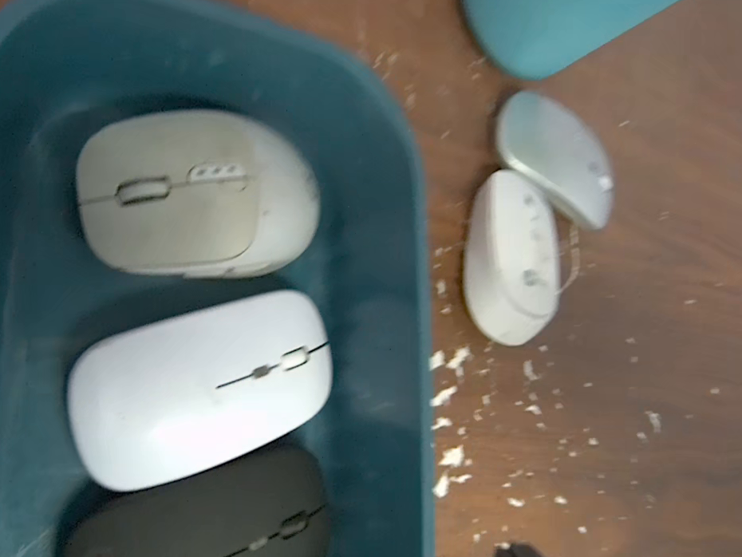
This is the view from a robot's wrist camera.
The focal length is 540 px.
Before the grasp: does the white mouse seen at column 189, row 389 fit within a 3 centimetres grip aperture?

no

Longest side of the white mouse seen at column 189, row 389 — how long?

roughly 10.7 centimetres

